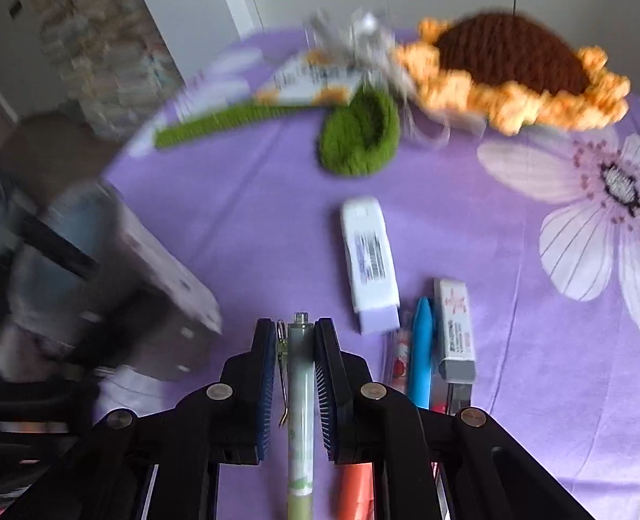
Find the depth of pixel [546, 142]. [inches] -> 8.4 inches
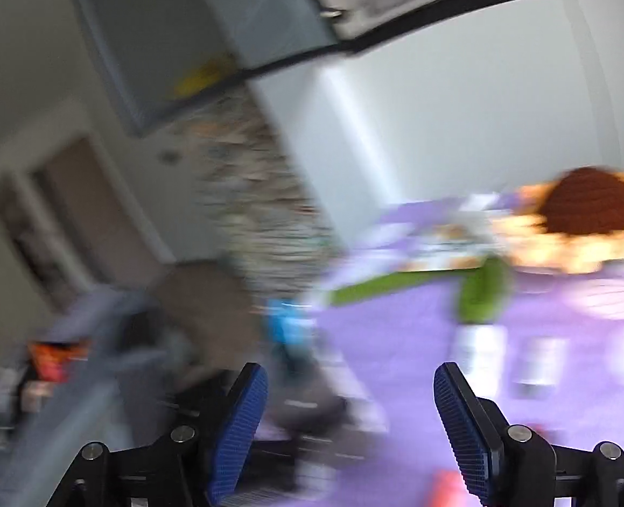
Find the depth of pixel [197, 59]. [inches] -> 19.4 inches
